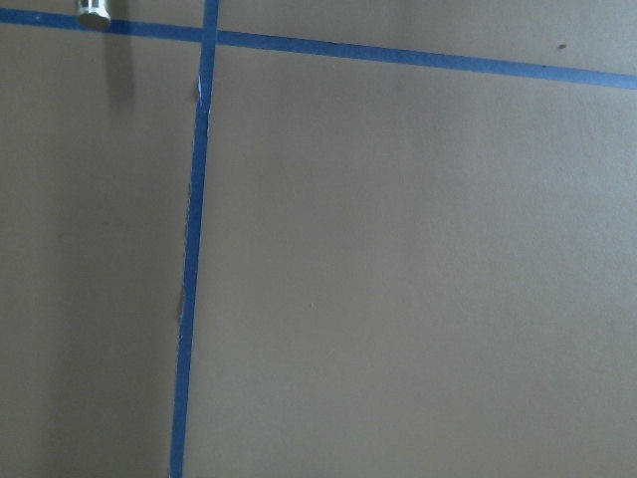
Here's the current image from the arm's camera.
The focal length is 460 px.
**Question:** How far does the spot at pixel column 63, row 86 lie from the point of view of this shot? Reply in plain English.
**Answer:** The spot at pixel column 63, row 86 sits about 12.7 in away.

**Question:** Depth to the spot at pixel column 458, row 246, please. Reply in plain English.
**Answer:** It's 13.6 in away.

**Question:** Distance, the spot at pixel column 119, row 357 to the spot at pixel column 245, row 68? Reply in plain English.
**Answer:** The distance is about 8.9 in.

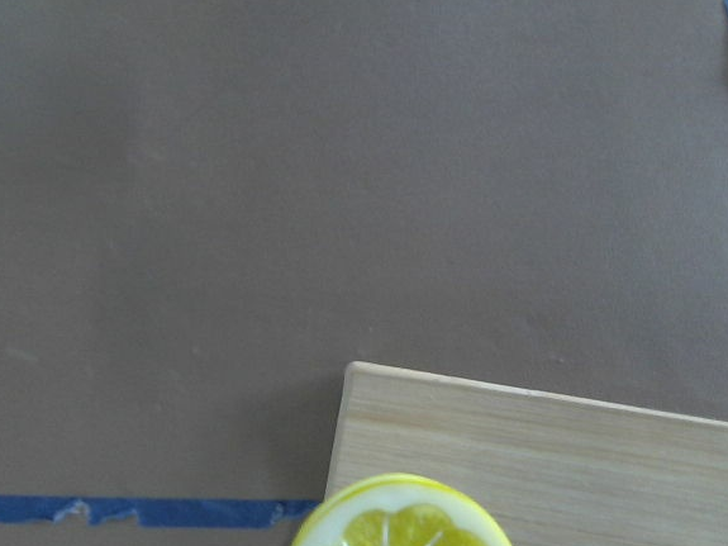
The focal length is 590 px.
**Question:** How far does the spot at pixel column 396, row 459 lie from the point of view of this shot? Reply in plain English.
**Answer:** The spot at pixel column 396, row 459 sits about 7.7 in away.

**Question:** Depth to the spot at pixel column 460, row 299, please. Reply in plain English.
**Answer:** It's 9.1 in away.

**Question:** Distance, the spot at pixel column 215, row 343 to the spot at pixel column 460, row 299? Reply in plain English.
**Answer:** The distance is about 3.8 in.

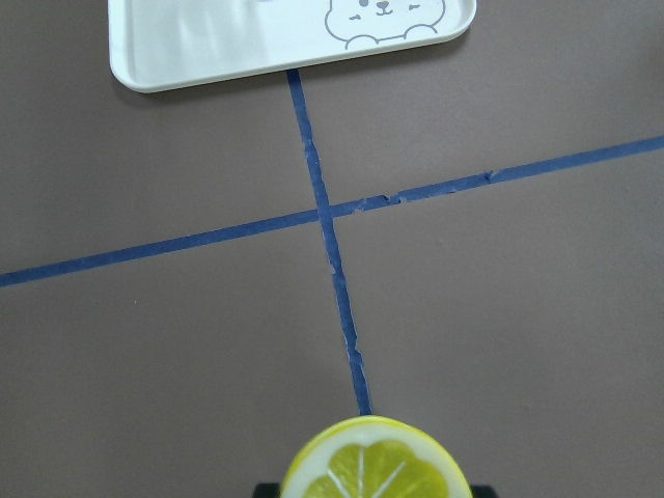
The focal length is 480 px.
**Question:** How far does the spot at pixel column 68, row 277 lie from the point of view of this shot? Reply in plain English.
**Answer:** The spot at pixel column 68, row 277 sits about 14.3 in away.

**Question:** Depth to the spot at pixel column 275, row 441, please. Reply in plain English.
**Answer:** It's 12.9 in away.

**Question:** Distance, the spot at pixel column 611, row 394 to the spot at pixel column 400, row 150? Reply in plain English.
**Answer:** The distance is about 9.0 in.

